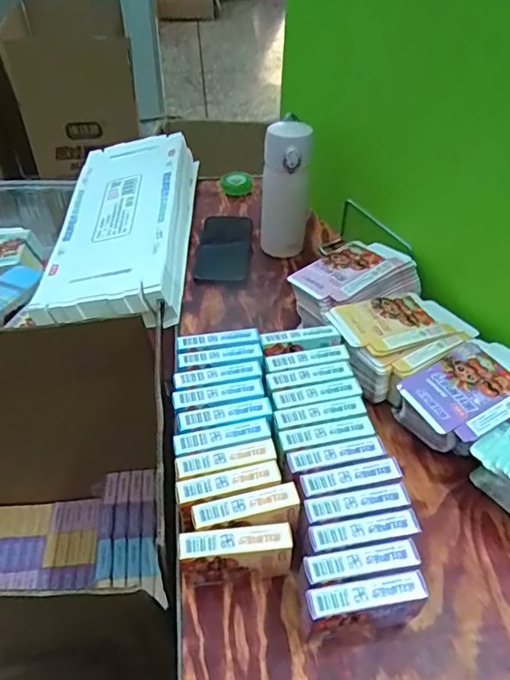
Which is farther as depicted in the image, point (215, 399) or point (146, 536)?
point (146, 536)

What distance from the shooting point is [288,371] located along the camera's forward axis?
0.551 metres

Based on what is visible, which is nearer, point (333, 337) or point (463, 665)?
point (463, 665)

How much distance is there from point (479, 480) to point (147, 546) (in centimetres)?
60.4

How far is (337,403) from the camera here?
52.1cm

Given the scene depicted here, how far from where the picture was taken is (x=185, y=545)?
420 millimetres

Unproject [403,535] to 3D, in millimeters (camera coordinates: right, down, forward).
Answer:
(122, 161, 429)

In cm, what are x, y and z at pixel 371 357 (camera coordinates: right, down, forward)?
(12.7, 1.9, 57.2)

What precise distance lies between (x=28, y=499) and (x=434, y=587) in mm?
857

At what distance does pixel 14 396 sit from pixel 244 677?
55.5 cm

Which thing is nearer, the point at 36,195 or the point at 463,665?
the point at 463,665

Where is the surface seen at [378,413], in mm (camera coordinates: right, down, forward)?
(139, 83, 589)

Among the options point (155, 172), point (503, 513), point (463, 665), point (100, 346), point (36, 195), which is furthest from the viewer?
point (36, 195)

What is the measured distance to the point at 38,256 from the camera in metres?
1.023

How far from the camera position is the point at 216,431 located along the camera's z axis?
49.9 centimetres

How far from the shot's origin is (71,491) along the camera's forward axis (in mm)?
1045

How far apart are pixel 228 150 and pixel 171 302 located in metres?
0.748

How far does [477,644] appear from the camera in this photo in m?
0.433

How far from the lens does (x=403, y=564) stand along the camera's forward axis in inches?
16.30

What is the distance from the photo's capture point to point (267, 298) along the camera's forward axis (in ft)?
2.363

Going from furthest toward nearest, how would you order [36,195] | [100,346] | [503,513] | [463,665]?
[36,195] → [100,346] → [503,513] → [463,665]

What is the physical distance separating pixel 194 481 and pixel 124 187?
552 mm

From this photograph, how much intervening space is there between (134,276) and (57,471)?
0.494 metres
